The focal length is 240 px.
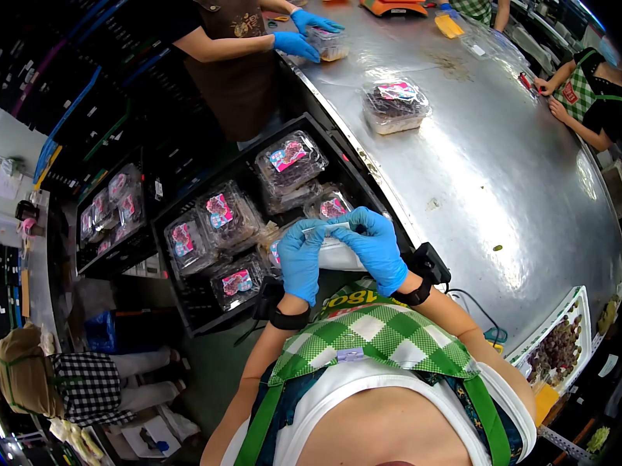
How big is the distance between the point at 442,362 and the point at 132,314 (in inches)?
57.65

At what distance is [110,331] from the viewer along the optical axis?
0.85 meters

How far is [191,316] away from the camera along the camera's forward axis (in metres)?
0.59

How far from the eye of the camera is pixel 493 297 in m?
0.45

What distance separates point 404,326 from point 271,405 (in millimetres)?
158

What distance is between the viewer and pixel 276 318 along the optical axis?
31.9 cm

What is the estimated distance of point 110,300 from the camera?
1225 millimetres

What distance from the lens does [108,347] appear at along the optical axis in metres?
0.83

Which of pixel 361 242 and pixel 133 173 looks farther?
pixel 133 173

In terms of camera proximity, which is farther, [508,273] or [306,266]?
[508,273]

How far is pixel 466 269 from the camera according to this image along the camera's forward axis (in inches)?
19.01

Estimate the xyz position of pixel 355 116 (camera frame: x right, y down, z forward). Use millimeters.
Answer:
(128, -332, 621)

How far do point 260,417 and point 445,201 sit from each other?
1.894 feet

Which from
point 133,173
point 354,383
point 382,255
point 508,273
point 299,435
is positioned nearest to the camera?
point 299,435

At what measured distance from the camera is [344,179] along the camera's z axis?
69.6 centimetres

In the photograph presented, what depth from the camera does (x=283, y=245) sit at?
0.31 m

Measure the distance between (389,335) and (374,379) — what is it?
5.2 cm

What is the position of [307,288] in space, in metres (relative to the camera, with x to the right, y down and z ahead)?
(-0.005, 0.072, 0.307)

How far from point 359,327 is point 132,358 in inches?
57.35

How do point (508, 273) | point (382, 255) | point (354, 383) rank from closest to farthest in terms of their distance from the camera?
point (354, 383)
point (382, 255)
point (508, 273)

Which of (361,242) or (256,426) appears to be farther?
(361,242)

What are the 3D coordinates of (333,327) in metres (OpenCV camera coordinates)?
(0.026, 0.107, 0.258)

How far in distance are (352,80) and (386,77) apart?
0.380 feet
